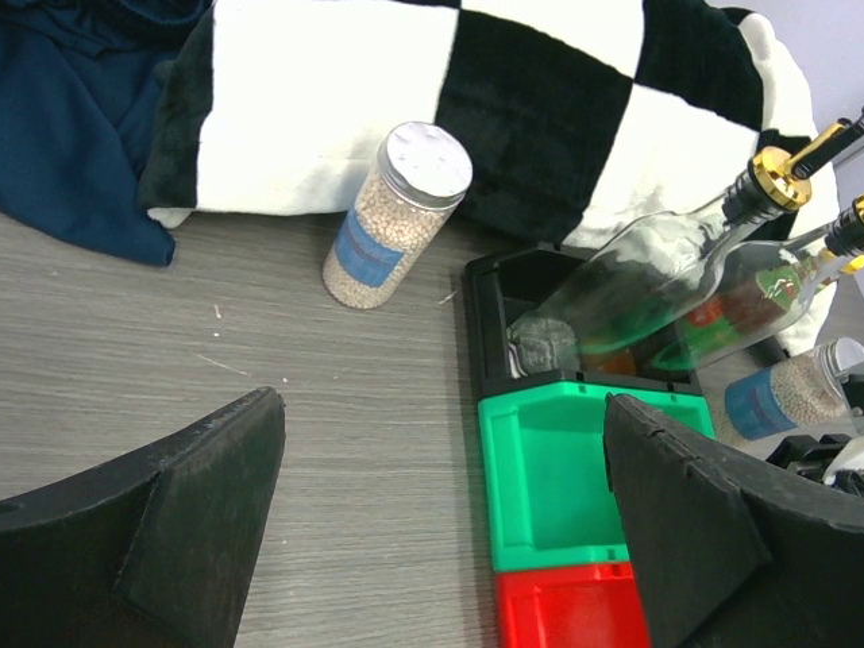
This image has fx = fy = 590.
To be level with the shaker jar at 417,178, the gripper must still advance eight inches.
